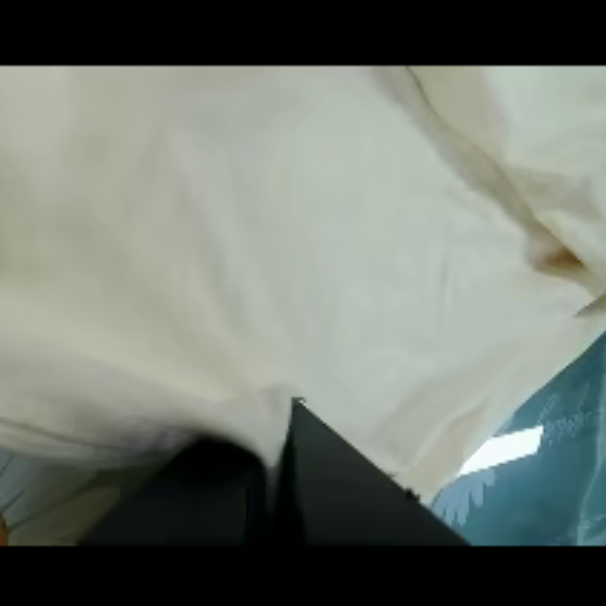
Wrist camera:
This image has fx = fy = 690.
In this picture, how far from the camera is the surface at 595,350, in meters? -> 0.555 meters.
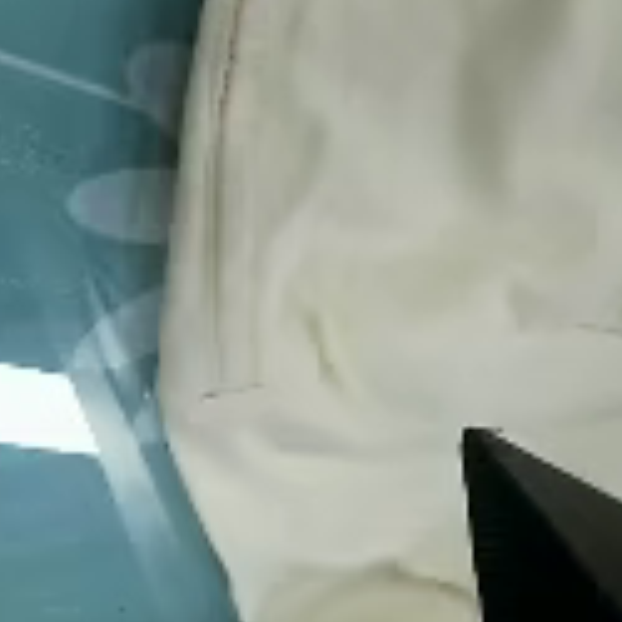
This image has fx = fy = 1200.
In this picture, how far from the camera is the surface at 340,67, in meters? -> 0.186 meters.
